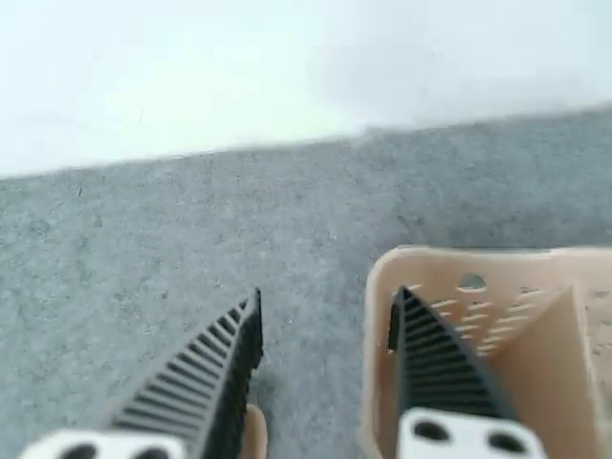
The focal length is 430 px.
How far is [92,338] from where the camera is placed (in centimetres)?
30.7

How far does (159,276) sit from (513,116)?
301 mm

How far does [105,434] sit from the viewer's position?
0.074 m

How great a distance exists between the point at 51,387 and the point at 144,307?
8.0cm

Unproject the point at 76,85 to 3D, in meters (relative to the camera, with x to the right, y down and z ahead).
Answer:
(-0.167, -0.106, 0.317)

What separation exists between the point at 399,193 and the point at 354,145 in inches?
2.18

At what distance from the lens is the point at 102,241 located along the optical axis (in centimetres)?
33.9

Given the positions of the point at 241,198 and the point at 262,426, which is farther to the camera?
the point at 241,198

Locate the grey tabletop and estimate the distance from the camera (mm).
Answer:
(144, 249), 331 mm

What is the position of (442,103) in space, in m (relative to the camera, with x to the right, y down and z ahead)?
(0.110, -0.101, 0.347)

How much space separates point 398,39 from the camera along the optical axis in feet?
1.003

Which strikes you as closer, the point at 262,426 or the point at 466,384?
the point at 466,384

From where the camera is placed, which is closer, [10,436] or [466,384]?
[466,384]

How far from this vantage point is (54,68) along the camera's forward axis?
303mm

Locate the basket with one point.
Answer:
(478, 263)

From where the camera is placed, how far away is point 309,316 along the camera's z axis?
29.6cm

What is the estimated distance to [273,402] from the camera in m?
0.276

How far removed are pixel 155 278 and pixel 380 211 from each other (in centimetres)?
17.4

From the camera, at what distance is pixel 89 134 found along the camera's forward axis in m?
0.359
